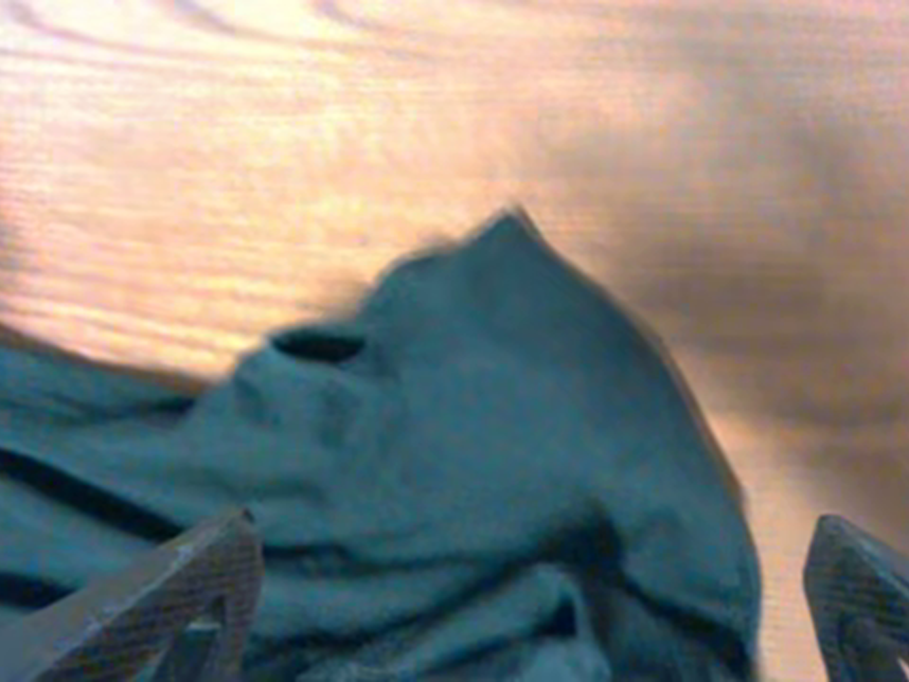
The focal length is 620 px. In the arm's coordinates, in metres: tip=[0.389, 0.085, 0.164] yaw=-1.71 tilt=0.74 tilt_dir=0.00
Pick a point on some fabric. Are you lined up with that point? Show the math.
Fabric: at (451, 438)
Where the gripper would land if it went straight down: (585, 542)
Gap right in the picture ≈ -0.059 m
Gap up in the picture ≈ 0.043 m
Picture right, in the arm's axes = (cos(yaw), sin(yaw)) = (cos(-1.71), sin(-1.71)) = (-0.139, -0.990)
Picture up, in the arm's axes = (-sin(yaw), cos(yaw)) = (0.990, -0.139)
Move = gap right * picture right + gap up * picture up = -0.059 * (-0.139, -0.990) + 0.043 * (0.990, -0.139) = (0.051, 0.052) m
Goal = tip + move = (0.389, 0.085) + (0.051, 0.052) = (0.440, 0.137) m
Length of the move = sqrt(0.051^2 + 0.052^2) = 0.073 m
Lined up (within 0.02 m)? 0.073 >= 0.02, so no
